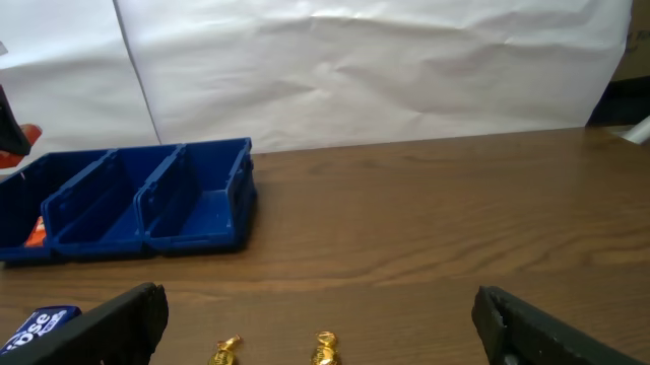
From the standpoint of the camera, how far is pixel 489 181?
0.48 m

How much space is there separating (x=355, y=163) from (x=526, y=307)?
48.8cm

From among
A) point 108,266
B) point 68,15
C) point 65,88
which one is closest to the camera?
point 108,266

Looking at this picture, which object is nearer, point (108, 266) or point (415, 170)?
point (108, 266)

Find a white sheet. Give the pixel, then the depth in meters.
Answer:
(386, 70), 0.550 meters

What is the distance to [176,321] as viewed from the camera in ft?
0.99

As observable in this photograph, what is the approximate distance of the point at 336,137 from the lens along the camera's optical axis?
0.60 m

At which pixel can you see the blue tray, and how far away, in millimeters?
(193, 203), 465 millimeters

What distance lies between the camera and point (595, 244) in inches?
13.98

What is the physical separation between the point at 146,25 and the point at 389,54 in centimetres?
37.6

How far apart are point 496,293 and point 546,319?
0.62 inches

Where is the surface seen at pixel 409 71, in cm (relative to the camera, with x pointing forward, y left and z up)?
(55.4, -14.5, 19.1)

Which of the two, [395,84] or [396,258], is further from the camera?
[395,84]

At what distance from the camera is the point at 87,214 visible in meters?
0.40

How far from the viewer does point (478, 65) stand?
557 mm

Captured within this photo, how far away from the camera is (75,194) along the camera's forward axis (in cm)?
38.1

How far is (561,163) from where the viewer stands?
1.693ft

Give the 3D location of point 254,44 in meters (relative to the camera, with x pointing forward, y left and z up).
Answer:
(0.513, 0.106, 0.220)

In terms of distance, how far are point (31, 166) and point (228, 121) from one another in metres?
0.27
